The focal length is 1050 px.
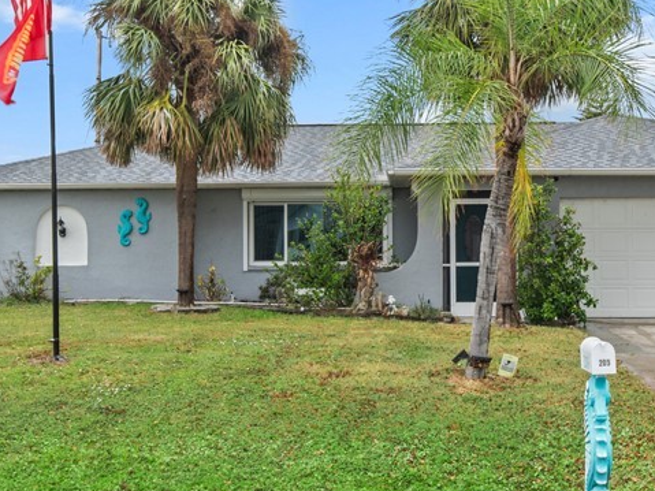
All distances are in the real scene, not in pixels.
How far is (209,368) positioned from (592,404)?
241 inches

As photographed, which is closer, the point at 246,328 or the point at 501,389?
the point at 501,389

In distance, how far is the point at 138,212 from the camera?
71.5ft

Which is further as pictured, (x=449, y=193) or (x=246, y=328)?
(x=246, y=328)

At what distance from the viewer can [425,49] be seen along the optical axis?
37.7 ft

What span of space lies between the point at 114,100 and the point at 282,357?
740 cm

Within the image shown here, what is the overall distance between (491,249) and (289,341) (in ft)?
13.5

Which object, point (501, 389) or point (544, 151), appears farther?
point (544, 151)

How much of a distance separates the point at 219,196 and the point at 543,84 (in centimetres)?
1058

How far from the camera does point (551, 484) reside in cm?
834

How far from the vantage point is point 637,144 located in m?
20.5

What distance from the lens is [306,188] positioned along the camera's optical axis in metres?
20.8

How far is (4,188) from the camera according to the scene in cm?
2191

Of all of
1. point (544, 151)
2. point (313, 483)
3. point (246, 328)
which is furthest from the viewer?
point (544, 151)

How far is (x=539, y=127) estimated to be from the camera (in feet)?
40.3

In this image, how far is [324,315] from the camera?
18.3 metres

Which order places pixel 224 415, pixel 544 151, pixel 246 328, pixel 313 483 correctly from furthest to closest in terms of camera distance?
pixel 544 151 → pixel 246 328 → pixel 224 415 → pixel 313 483

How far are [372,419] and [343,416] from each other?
29 centimetres

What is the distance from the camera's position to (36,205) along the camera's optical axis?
22141 mm

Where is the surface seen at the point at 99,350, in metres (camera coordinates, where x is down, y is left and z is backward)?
(1.35, 2.91, -13.97)

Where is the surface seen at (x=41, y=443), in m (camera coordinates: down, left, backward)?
(1.80, 2.58, -9.96)

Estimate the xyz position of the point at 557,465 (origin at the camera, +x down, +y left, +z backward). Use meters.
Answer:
(1.88, -1.96, -8.79)

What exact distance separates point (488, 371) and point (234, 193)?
400 inches
